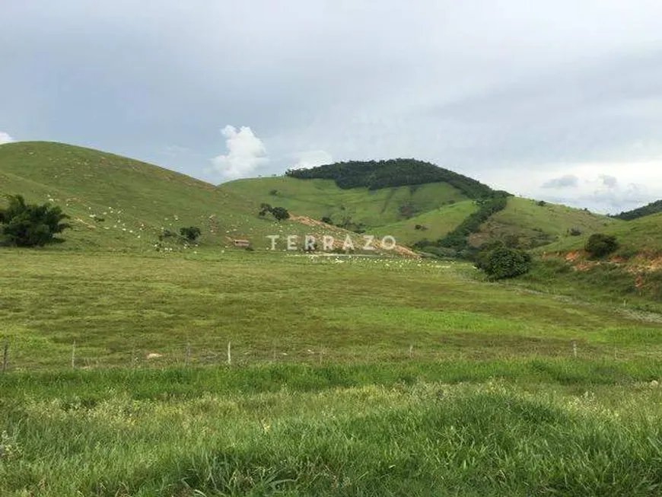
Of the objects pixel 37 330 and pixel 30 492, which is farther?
pixel 37 330

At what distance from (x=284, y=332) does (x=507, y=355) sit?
40.5 ft

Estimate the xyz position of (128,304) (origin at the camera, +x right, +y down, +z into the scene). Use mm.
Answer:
(-14310, 3974, 36531)

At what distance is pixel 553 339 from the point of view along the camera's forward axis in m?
31.2

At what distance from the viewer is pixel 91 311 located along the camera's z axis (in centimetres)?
3328

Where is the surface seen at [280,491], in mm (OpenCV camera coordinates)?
(-420, 2013, 4293)

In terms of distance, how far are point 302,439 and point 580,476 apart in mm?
2615

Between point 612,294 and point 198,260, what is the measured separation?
183 ft

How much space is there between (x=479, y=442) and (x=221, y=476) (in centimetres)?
290

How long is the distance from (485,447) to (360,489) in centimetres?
168

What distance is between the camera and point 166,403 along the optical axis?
12242 millimetres

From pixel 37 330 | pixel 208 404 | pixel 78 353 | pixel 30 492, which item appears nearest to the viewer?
pixel 30 492

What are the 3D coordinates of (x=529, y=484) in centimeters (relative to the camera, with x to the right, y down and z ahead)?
(183, 216, 475)

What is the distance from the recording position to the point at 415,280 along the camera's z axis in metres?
68.5

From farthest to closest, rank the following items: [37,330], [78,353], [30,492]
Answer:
[37,330]
[78,353]
[30,492]

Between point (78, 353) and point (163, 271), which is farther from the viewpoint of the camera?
point (163, 271)

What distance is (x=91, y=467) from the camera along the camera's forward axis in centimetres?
500

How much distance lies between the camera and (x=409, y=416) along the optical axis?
6.67 meters

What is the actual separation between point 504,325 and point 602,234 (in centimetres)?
4212

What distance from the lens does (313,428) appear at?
6020 millimetres

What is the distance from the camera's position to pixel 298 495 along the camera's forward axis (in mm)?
4293

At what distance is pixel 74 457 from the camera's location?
543 centimetres

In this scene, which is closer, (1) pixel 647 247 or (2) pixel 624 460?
(2) pixel 624 460
